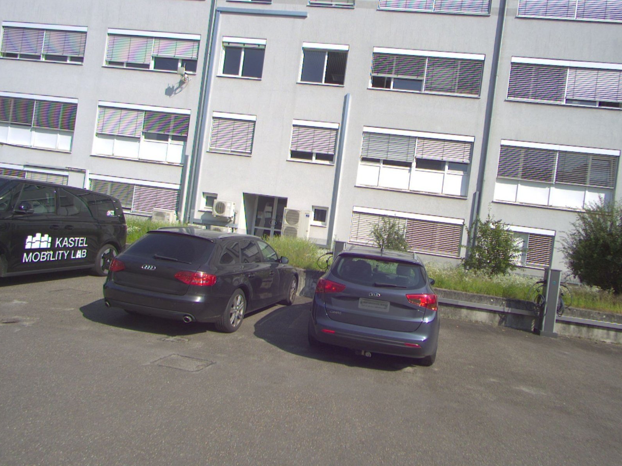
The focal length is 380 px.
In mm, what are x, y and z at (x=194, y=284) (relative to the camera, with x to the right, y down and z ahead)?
(-1504, 643, 5046)

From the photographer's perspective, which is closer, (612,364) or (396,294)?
(396,294)

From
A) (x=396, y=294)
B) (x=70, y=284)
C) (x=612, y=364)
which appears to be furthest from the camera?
(x=70, y=284)

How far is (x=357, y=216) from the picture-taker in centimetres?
1510

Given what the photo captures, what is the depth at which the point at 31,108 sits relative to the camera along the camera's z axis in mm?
17927

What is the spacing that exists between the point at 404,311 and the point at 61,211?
22.2 ft

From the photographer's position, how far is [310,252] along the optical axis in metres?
10.7

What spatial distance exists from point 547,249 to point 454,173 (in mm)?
4374

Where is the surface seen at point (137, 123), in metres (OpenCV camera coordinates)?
(-7.36, -4.48, 16.97)

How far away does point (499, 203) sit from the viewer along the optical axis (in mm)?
14077

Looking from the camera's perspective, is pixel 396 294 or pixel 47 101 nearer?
pixel 396 294

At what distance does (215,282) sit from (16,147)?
17.7 metres

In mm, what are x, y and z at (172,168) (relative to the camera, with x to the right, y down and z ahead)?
(-5767, -2585, 16509)

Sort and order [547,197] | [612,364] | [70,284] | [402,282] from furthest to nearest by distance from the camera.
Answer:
[547,197] > [70,284] > [612,364] > [402,282]

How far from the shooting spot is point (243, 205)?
53.2 feet

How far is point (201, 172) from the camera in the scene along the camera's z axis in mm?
16284

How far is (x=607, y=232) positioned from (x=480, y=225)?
3.40m

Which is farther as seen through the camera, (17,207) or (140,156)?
(140,156)

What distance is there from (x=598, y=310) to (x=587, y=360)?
278cm

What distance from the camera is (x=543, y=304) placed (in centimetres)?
836

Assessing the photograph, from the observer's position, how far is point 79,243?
26.8 feet

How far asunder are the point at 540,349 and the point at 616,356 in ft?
5.30

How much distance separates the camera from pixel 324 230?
15232 millimetres
